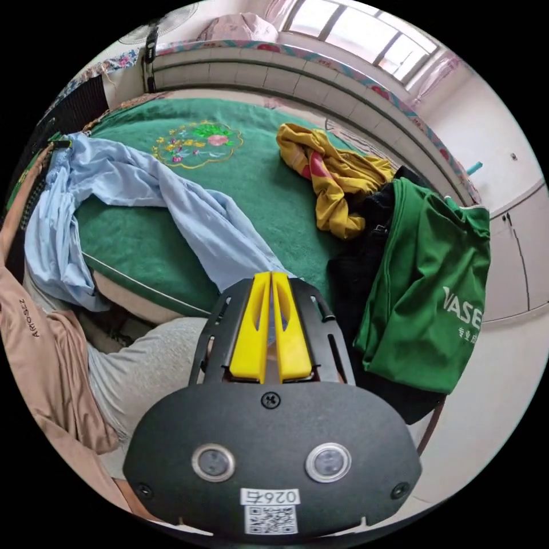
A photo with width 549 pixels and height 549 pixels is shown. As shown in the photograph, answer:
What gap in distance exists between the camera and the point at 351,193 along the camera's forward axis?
39.1 cm

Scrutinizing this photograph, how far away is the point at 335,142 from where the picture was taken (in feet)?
1.71

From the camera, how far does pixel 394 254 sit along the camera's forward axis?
240 millimetres

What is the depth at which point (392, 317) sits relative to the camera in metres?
0.22

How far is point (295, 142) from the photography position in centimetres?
36.6

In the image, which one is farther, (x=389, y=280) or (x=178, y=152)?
(x=178, y=152)

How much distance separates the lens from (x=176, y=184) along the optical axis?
28.9 centimetres

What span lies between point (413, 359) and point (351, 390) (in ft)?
0.81

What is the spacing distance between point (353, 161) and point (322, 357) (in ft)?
1.97

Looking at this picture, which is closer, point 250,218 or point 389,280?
point 389,280

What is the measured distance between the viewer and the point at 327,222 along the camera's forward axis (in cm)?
38.3

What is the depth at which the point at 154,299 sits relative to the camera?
275mm

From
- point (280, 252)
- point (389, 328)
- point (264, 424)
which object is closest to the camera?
point (264, 424)

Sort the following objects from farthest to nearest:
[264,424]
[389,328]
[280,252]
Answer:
[280,252]
[389,328]
[264,424]

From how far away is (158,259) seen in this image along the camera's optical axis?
0.29m

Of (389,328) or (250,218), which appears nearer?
(389,328)

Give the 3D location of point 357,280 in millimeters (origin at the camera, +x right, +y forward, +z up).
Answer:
(160, 300, -1)

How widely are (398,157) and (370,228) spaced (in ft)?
5.56

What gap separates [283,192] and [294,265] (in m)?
0.21

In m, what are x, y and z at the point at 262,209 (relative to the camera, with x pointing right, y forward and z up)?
(-0.036, 0.364, 0.168)

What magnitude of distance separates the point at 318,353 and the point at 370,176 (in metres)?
0.56

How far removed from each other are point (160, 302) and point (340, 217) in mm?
455

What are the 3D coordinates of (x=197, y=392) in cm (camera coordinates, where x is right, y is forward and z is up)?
(-2.9, 4.6, -4.0)
